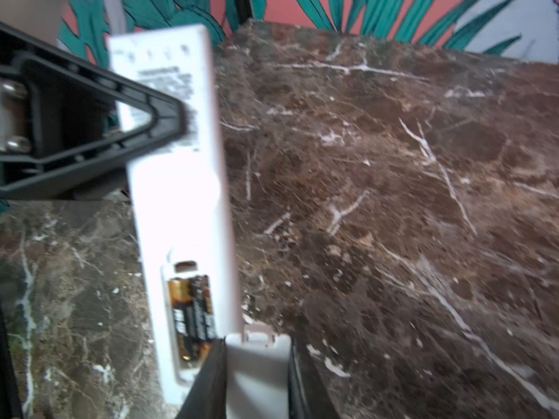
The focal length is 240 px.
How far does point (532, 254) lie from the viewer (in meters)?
0.23

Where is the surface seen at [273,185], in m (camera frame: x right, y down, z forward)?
(-0.009, -0.029, 0.315)

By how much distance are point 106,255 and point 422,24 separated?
0.61 meters

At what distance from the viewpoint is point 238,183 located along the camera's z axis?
1.075 ft

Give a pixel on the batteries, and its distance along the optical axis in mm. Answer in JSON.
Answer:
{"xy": [192, 318], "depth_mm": 114}

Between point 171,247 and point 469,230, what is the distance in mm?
277

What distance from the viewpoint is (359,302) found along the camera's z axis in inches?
8.99

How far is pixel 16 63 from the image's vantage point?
85 millimetres

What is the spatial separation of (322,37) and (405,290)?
0.47 metres

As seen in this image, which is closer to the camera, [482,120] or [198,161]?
[198,161]

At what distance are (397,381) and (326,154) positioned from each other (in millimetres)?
242

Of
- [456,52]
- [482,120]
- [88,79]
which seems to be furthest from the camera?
[456,52]

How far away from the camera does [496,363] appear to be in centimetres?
19.5

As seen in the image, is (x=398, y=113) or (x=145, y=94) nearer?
(x=145, y=94)

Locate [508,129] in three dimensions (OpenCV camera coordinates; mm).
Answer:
(265, -88, 308)

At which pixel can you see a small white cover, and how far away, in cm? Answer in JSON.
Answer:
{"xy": [258, 374], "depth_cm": 8.2}

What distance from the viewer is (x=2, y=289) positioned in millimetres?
290

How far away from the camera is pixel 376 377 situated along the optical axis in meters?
0.20

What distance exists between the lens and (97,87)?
97 mm
